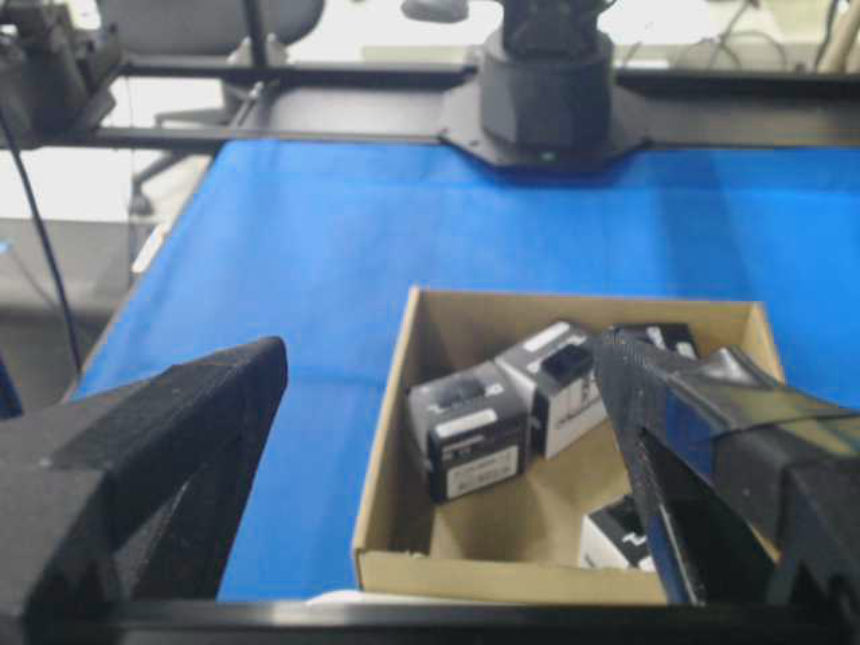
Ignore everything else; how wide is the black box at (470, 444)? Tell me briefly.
roughly 7.0cm
